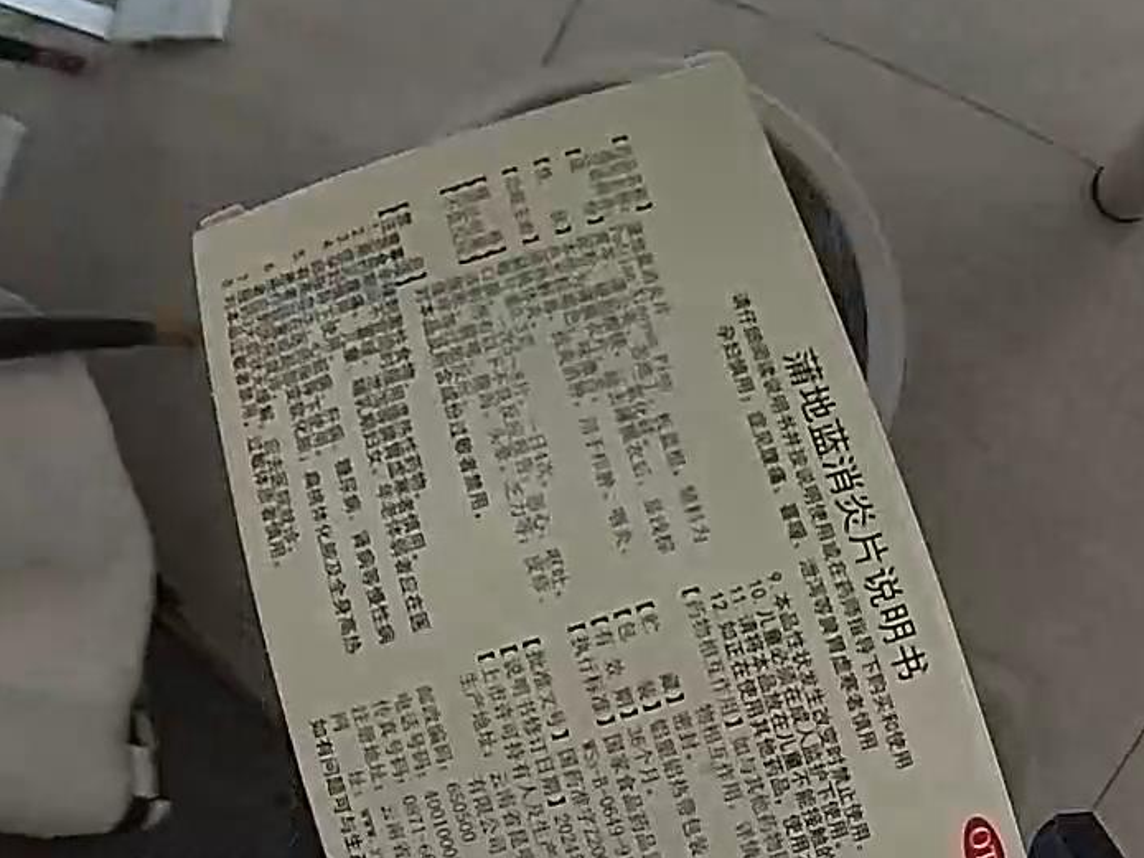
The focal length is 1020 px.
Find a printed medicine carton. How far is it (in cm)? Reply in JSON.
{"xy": [614, 624], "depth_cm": 10.7}
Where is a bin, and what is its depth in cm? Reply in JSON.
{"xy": [869, 261], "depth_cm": 40.8}
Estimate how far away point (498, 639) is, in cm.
10.7
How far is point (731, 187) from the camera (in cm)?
11.7
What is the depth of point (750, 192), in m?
0.117
